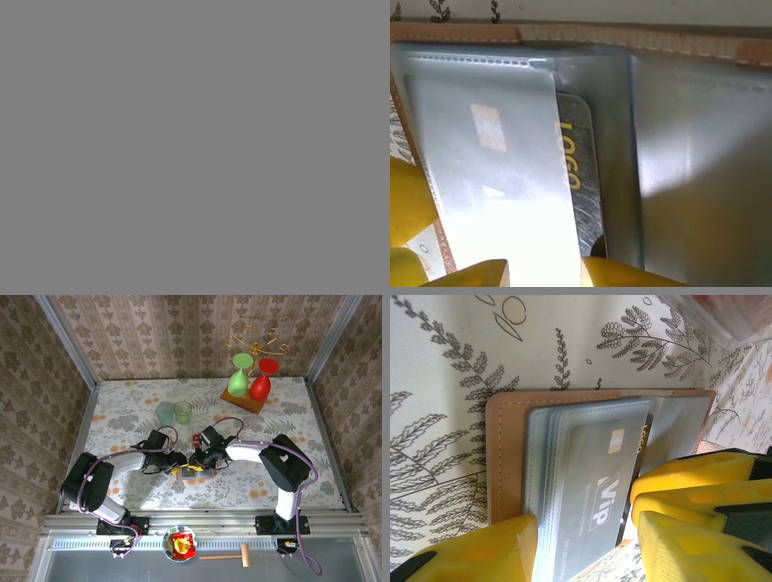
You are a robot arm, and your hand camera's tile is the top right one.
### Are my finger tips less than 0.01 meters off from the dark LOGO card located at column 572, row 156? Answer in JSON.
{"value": false}

